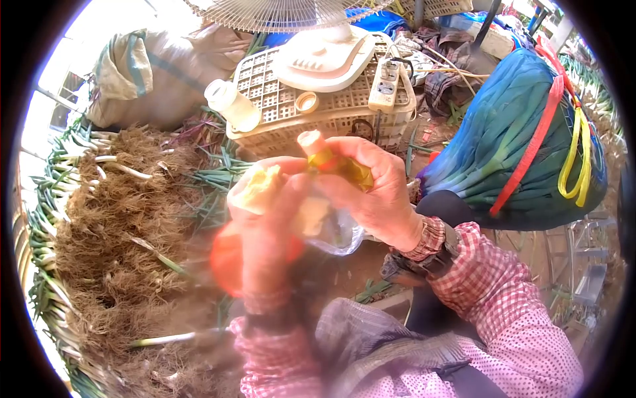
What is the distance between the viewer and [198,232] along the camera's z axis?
776mm

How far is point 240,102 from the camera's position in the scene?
43.1 cm

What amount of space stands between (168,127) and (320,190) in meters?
1.065

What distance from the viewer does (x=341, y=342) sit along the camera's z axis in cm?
31.6

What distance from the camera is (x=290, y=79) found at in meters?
0.447

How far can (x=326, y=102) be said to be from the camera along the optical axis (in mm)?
463

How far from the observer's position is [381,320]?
1.382 feet

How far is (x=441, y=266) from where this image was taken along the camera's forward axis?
7.79 inches

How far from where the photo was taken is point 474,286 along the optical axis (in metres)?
0.192

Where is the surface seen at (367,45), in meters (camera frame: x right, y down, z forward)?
(0.117, -0.456, 0.413)

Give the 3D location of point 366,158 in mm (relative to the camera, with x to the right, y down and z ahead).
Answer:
(37, -47, 175)

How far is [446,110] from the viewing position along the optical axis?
666 mm

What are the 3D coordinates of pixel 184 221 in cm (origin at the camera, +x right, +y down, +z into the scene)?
(-60.6, 4.0, 72.5)

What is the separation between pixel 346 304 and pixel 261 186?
1.319 ft
